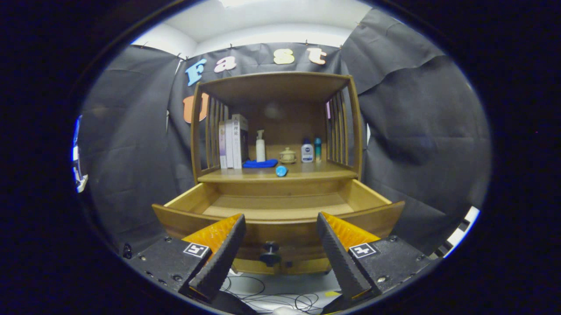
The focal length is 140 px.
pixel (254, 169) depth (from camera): 0.553 m
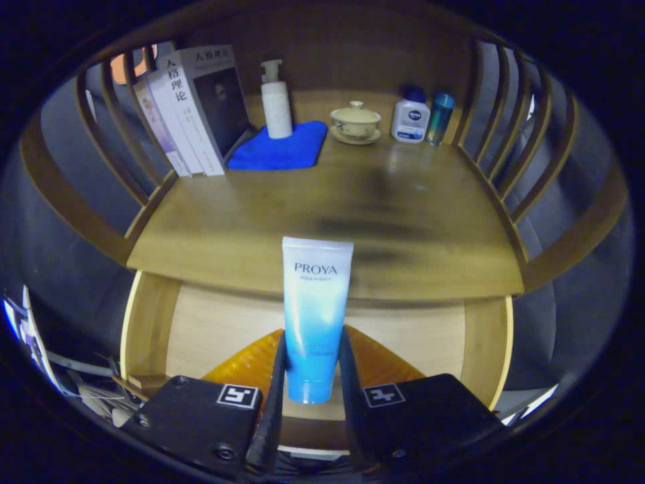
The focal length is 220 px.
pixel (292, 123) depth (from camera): 0.363 m
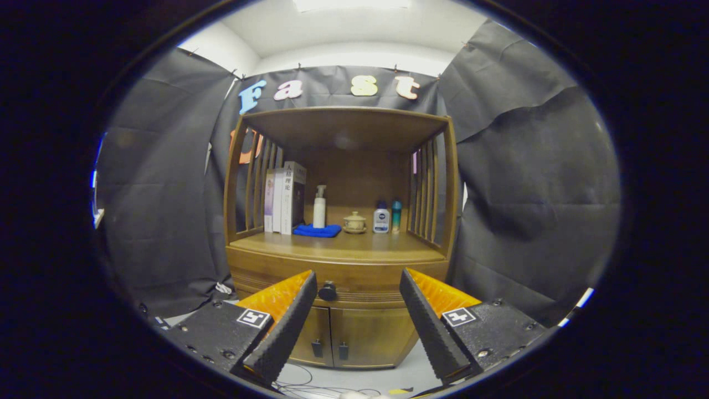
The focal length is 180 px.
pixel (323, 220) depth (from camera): 0.658 m
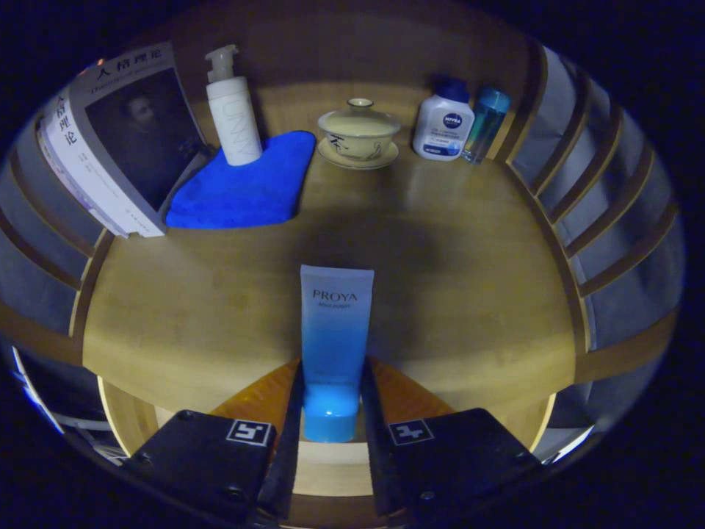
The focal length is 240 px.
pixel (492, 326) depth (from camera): 0.156 m
